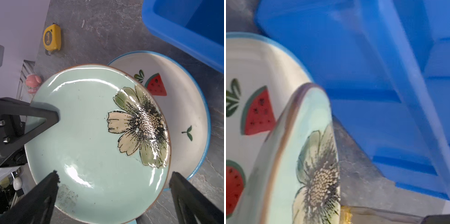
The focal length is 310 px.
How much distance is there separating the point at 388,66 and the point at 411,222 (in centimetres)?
17.3

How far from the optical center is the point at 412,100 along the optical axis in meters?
0.26

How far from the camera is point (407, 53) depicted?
8.63 inches

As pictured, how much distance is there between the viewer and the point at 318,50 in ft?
0.82

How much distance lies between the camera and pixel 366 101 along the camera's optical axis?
0.934 feet

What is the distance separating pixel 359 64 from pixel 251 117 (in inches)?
3.30

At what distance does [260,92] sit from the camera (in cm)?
21.9

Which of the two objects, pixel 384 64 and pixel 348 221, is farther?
pixel 348 221

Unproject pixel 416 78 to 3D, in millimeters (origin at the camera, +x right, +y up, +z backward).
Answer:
(45, 18, -239)

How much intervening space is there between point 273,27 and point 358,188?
0.26 meters

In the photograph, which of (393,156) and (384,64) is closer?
(384,64)

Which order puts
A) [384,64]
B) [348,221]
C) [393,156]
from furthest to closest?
[393,156] → [348,221] → [384,64]

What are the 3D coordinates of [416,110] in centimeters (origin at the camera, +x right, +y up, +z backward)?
(5.2, -0.1, -26.5)

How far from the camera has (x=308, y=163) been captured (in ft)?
0.59

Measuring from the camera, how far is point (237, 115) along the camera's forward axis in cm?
20.4

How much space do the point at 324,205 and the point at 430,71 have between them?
386 millimetres

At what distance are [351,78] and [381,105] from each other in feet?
0.11

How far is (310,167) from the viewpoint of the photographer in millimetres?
183

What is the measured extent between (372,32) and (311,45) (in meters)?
0.06

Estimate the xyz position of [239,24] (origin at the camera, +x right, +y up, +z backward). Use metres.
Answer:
(-0.070, 0.061, -0.229)

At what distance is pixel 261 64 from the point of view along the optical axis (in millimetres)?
211

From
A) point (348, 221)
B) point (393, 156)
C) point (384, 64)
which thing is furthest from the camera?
point (393, 156)
